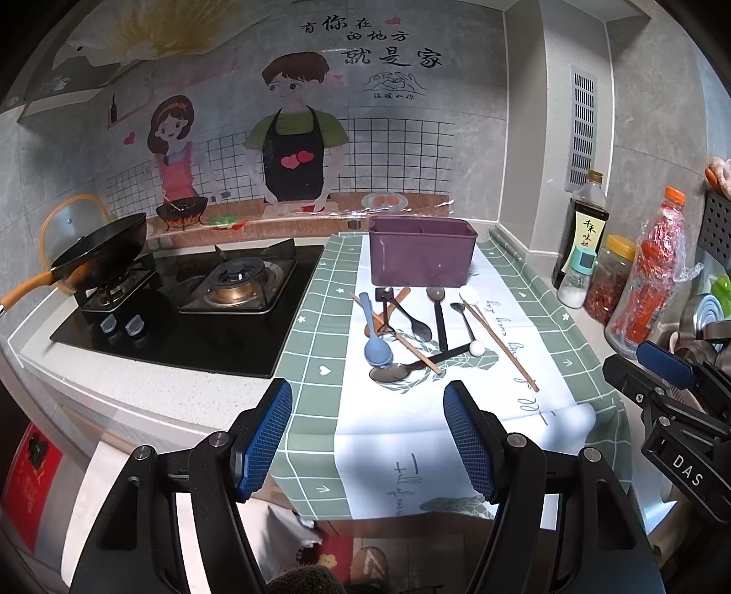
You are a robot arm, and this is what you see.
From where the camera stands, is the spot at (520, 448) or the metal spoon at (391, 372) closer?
The spot at (520, 448).
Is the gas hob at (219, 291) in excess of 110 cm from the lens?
No.
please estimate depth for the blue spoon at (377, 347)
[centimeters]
37.3 cm.
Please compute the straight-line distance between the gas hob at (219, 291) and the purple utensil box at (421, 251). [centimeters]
36.9 cm.
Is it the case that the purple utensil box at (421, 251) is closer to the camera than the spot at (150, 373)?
No.
